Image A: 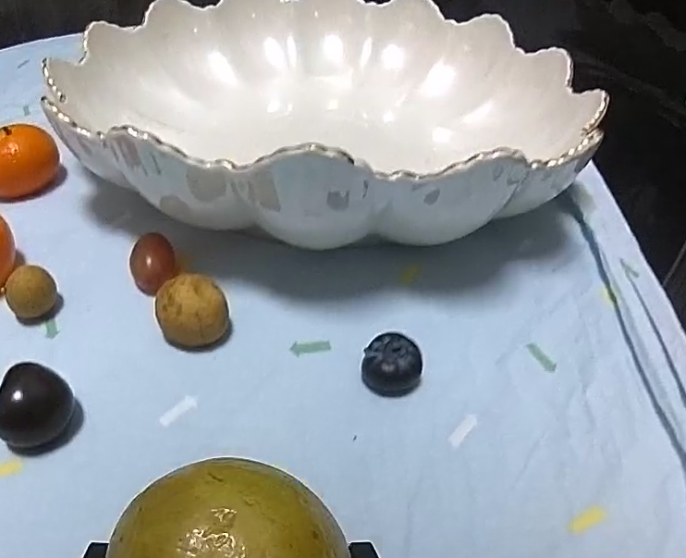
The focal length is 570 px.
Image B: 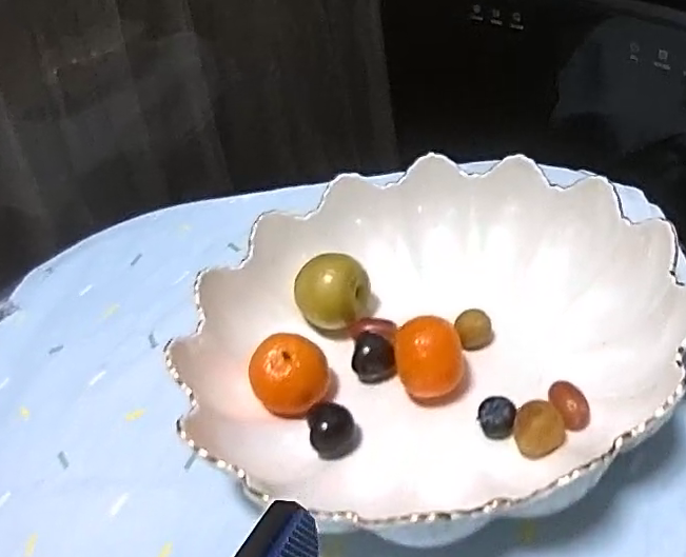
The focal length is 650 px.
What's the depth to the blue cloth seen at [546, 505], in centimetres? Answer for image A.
16.5
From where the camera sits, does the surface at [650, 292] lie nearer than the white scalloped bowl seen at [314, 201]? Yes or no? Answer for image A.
no
